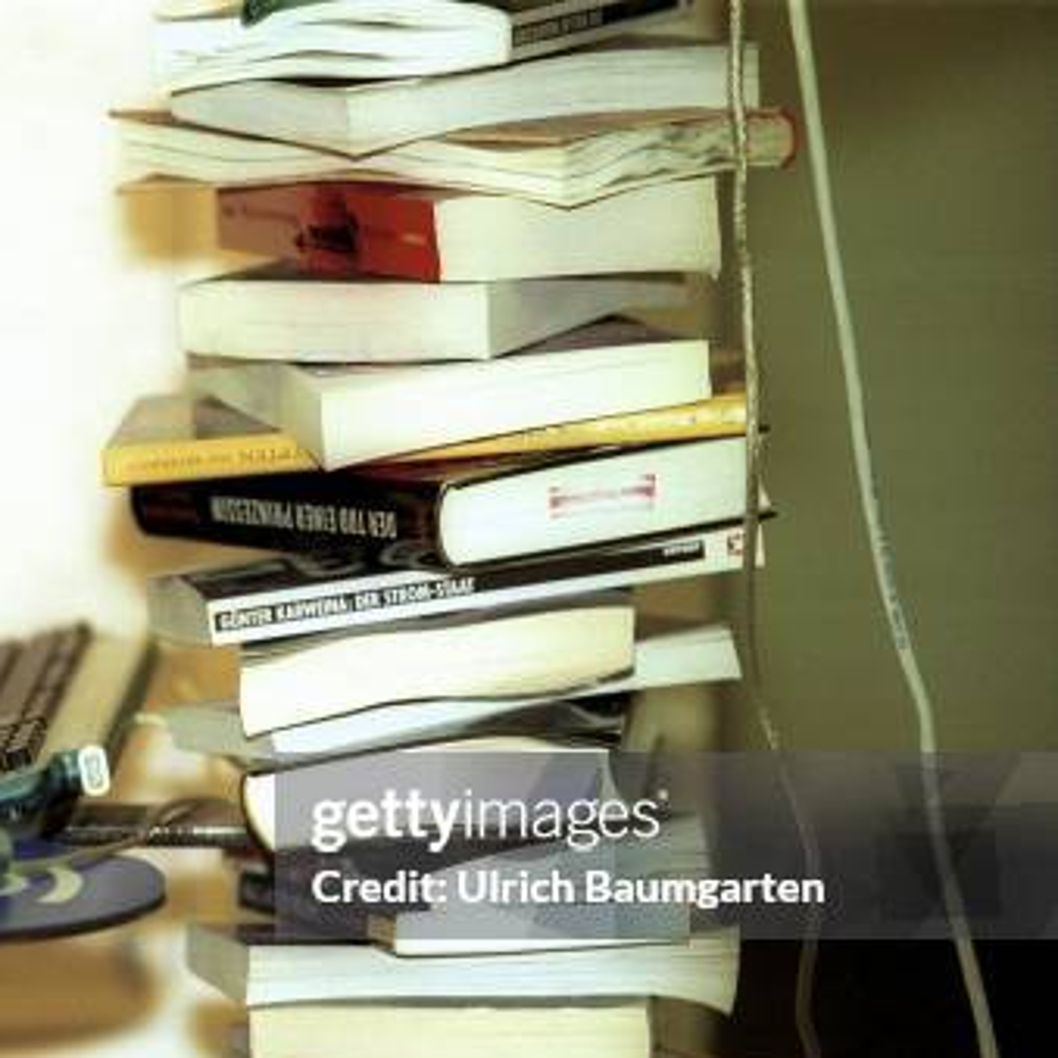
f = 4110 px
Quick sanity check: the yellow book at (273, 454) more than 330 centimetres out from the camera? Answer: Nope.
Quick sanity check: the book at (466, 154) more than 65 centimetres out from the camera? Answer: Yep.
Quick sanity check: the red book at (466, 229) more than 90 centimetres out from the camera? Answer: Yep.
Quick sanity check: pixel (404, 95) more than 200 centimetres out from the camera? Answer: Nope.
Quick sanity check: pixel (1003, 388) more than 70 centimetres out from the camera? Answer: Yep.
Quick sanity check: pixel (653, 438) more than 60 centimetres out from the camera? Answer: Yep.
